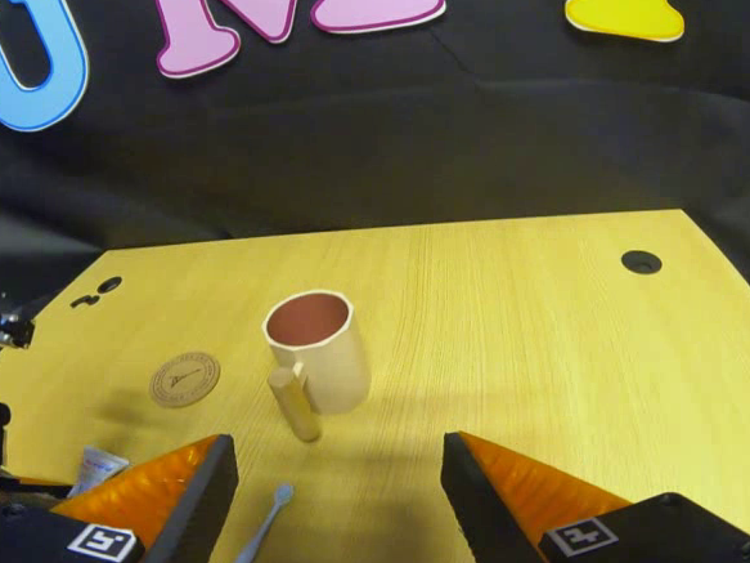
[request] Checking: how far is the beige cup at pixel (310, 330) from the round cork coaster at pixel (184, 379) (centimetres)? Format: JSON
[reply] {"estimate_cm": 18.0}
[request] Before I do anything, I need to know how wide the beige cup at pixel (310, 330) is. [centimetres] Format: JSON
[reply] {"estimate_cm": 6.8}
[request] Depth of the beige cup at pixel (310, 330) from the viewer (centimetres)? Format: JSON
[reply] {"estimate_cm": 37.9}
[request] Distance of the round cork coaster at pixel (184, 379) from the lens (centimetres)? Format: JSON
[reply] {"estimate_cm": 43.9}
